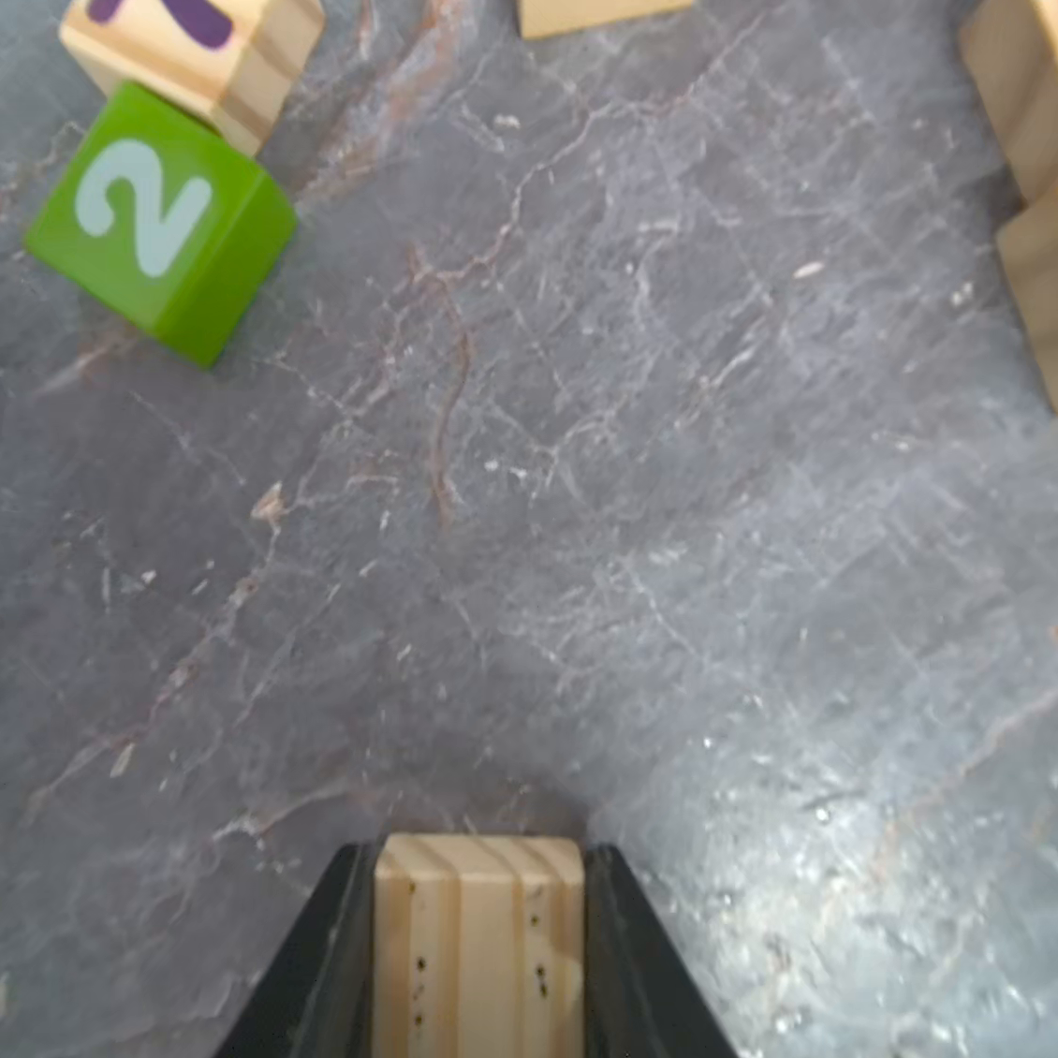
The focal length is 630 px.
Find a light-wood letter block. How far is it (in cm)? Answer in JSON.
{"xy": [476, 902], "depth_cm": 8.3}
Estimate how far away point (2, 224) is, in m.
0.114
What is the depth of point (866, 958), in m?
0.096
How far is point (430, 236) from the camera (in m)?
0.108
